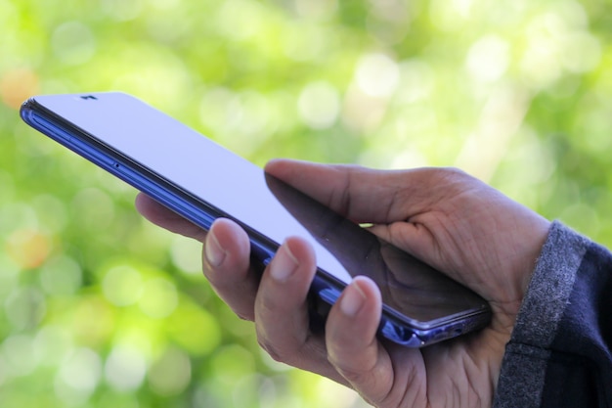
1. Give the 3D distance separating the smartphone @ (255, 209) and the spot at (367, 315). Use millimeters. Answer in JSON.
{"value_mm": 65}
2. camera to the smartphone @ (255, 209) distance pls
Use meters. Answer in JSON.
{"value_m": 0.372}
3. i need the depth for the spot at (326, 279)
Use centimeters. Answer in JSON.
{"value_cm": 34.1}
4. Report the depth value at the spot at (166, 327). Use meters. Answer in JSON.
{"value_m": 0.512}
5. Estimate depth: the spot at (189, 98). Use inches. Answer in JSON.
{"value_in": 21.2}
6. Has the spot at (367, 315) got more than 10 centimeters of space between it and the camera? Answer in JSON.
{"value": true}
